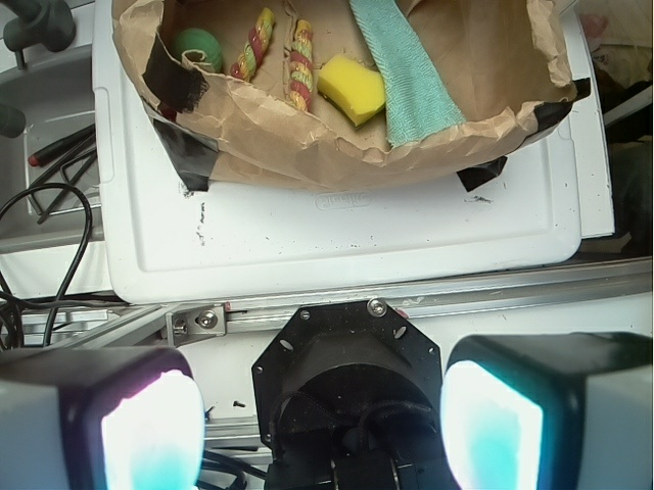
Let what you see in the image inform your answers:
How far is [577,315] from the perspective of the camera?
0.303 metres

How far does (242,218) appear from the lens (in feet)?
0.957

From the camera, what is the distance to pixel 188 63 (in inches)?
5.78

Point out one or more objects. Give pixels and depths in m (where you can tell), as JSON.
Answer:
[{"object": "metal rail", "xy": [491, 291], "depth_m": 0.294}, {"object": "white lid", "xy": [337, 235], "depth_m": 0.290}, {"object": "paper bag", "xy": [307, 138], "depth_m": 0.154}, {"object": "green ball", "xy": [197, 47]}]

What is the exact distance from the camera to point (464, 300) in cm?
29.3

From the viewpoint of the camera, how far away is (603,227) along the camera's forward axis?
28.7 centimetres

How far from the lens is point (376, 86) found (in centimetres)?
26.0

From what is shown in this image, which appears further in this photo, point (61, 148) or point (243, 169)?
point (61, 148)

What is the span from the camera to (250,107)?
15.4 cm

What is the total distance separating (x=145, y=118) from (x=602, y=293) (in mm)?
447

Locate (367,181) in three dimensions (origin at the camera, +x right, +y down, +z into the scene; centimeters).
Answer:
(3.1, -3.7, 18.3)

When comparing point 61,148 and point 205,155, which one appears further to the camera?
point 61,148

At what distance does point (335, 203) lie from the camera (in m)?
0.289

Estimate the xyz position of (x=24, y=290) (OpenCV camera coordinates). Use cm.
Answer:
(-28.7, 4.0, 31.5)

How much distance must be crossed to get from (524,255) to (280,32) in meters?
0.286

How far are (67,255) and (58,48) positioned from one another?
0.213 meters

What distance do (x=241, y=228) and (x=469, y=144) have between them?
19.2 centimetres

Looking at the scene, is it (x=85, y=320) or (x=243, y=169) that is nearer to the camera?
(x=243, y=169)
